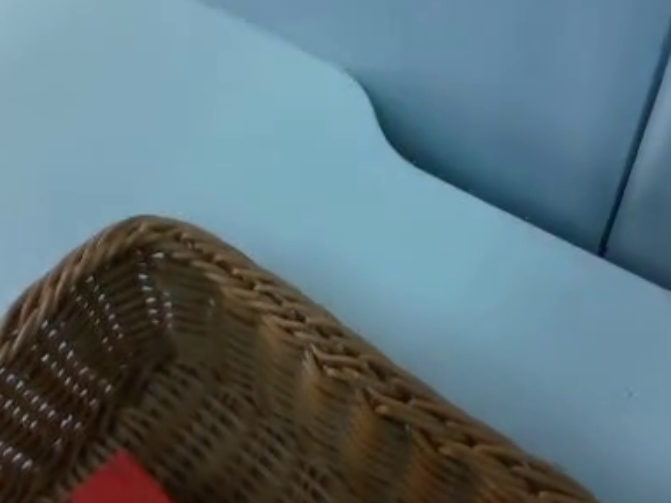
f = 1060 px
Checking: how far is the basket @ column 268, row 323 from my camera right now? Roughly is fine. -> Roughly 38cm.
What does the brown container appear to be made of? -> It appears to be made of woven wicker or a wicker-like material.
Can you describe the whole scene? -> A brown woven basket sits in the lower part of the view, with a bit of something red inside it. Around it is a smooth, pale bluish surface with a curved edge. Beyond that edge is a darker blue-grey area with a thin dark line running through it.
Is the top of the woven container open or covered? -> Open
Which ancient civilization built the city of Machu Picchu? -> The Inca civilization built Machu Picchu.
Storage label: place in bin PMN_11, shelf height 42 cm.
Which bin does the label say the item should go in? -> PMN_11
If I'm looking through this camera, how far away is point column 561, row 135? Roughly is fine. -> About 45cm from the camera.
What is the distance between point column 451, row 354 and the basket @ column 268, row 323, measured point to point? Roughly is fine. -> Around 9cm.
